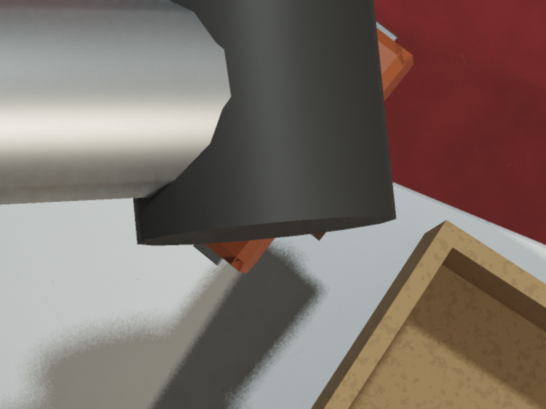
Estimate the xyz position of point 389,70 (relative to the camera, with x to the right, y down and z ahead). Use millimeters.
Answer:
(48, -55, 646)

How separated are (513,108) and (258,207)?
1299mm

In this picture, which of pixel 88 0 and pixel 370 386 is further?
pixel 370 386

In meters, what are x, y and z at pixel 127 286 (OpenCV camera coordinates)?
(-0.087, 0.049, 0.941)

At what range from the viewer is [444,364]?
36.78 inches

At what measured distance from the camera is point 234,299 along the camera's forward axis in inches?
37.02

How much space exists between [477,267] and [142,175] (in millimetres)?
385

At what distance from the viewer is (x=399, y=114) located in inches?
69.06

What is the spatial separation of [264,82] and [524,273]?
1.192 ft

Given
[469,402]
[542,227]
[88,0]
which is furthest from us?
[542,227]

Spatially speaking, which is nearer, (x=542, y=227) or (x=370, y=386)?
(x=370, y=386)

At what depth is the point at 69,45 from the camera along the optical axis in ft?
1.529

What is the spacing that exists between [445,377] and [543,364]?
0.059m

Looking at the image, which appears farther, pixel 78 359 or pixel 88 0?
pixel 78 359

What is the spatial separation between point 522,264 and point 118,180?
1.632ft

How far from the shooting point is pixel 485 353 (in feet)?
3.066

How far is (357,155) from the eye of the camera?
0.503 metres

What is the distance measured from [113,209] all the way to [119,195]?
447mm

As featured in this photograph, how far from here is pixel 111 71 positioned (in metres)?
0.471

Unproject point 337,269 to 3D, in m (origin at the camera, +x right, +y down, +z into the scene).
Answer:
(0.038, 0.039, 0.942)

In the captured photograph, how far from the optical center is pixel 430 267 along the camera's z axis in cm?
82.2

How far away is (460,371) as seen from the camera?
0.934 meters

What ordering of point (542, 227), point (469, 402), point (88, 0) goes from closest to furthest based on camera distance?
point (88, 0), point (469, 402), point (542, 227)
